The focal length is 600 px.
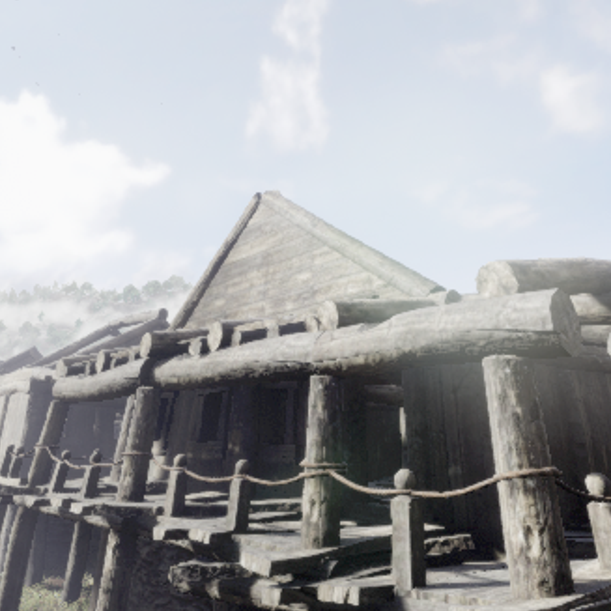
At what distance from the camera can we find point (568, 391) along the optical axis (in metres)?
9.89

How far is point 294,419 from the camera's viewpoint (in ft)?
35.4

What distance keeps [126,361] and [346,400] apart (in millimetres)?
4661

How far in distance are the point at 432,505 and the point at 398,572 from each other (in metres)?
2.78

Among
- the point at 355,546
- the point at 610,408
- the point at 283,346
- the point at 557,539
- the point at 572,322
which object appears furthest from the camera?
the point at 610,408

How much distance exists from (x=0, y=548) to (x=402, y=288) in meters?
15.7

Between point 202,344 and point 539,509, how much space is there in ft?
18.0

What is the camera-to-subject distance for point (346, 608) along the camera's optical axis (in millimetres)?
6073

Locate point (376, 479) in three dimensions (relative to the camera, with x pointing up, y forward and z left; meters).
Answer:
(-5.17, 19.99, -2.05)

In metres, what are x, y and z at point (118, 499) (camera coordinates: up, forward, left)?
(-2.96, 9.75, 2.96)

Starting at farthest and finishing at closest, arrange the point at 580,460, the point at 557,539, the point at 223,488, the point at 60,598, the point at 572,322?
the point at 60,598
the point at 223,488
the point at 580,460
the point at 572,322
the point at 557,539

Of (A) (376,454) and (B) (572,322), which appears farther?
(A) (376,454)

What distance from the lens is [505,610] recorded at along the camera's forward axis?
14.7 feet

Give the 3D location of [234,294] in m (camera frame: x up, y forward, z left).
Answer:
(0.29, 13.36, 1.63)

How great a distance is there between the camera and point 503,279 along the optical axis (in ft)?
19.4

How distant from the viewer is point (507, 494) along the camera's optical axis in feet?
17.2

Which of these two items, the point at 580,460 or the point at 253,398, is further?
the point at 253,398

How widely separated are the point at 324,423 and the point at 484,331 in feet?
7.44

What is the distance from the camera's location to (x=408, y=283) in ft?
31.2

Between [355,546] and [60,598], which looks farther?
[60,598]

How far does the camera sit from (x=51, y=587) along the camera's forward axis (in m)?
17.1

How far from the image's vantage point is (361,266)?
1037 centimetres

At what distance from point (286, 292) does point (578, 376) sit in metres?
5.12
